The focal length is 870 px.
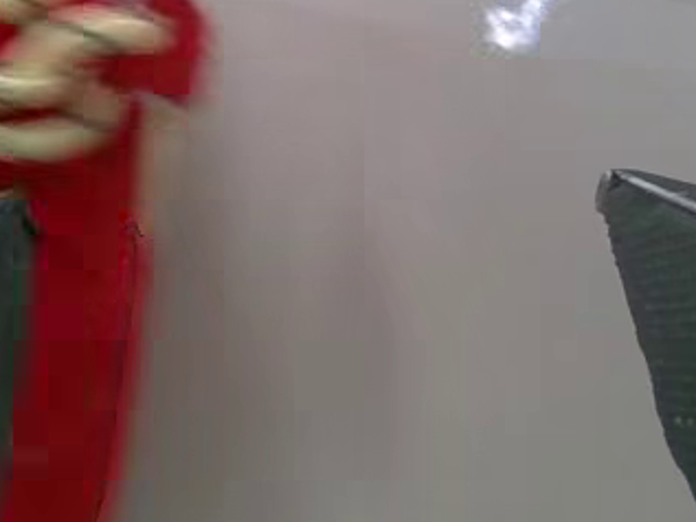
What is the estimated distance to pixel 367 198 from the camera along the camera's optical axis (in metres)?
0.220

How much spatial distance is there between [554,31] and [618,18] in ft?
0.081

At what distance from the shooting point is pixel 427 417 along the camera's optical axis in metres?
0.202

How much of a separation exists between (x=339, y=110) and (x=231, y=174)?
3.6cm

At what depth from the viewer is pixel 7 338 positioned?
3.47 inches

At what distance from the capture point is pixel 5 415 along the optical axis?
0.289 feet

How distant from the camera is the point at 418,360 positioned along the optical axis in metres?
0.208

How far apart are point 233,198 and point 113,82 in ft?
0.191

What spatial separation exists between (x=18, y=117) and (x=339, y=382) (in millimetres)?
93

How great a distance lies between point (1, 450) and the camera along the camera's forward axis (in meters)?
0.086

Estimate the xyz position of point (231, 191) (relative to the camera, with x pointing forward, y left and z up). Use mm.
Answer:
(207, 28, 17)

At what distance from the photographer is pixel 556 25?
26.3 cm

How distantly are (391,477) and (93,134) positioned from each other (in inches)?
3.83

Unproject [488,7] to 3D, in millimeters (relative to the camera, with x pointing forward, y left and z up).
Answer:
(256, -41, 75)

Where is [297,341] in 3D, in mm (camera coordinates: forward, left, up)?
(201, 12, -18)

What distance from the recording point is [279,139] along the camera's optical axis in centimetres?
21.7

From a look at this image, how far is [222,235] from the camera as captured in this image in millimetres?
203

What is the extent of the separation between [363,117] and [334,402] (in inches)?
2.96
